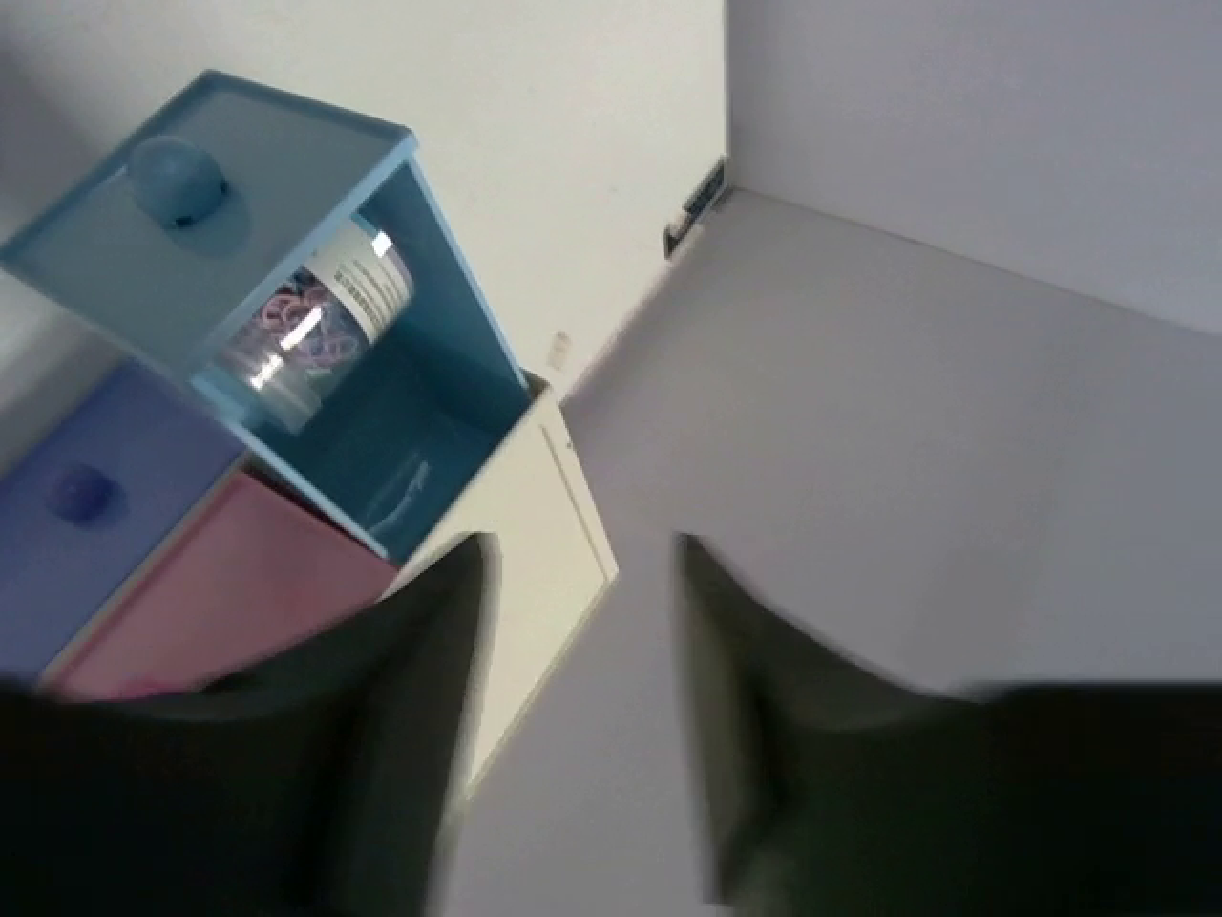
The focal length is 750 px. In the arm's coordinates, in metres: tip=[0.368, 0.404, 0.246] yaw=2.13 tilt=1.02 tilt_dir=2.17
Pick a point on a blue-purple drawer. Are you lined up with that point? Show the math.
Blue-purple drawer: at (104, 488)
Going straight down, the gripper lands at: (263, 385)
Gap right in the image ≈ -0.023 m
Gap up in the image ≈ -0.079 m
Image right, in the arm's axes = (cos(yaw), sin(yaw)) = (cos(2.13), sin(2.13)) = (-0.531, 0.848)
Image up, in the arm's axes = (-sin(yaw), cos(yaw)) = (-0.848, -0.531)
Move = gap right * image right + gap up * image up = -0.023 * (-0.531, 0.848) + (-0.079) * (-0.848, -0.531) = (0.079, 0.022) m
Goal = tip + move = (0.368, 0.404) + (0.079, 0.022) = (0.447, 0.426) m
Length of the move = sqrt(0.079^2 + 0.022^2) = 0.082 m
Lined up (within 0.02 m)? 0.082 >= 0.02, so no
